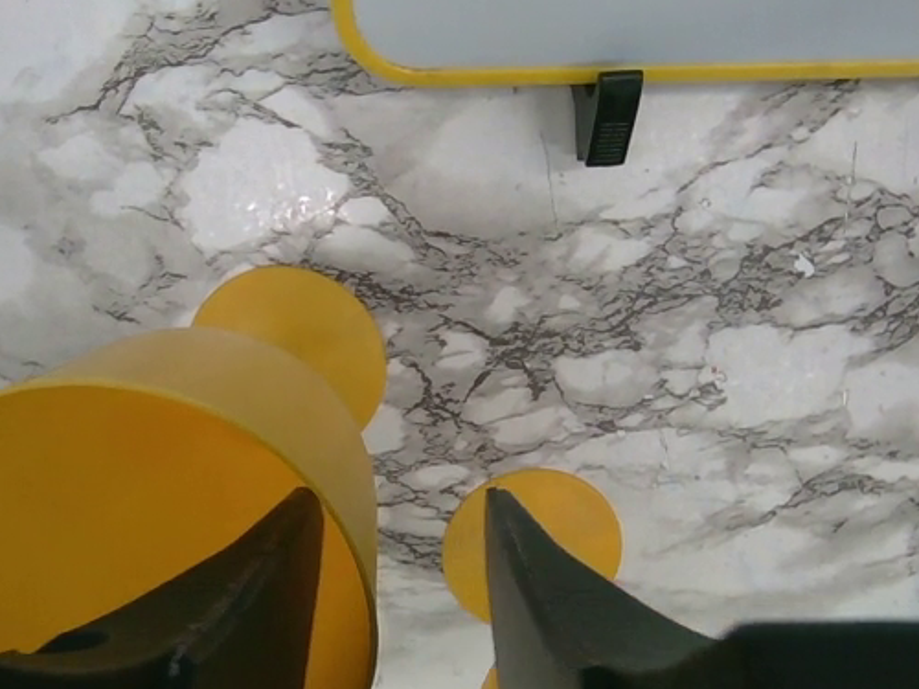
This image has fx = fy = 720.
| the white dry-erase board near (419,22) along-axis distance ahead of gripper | 13.2 centimeters. |
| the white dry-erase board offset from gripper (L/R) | Right 0.2 centimeters. |
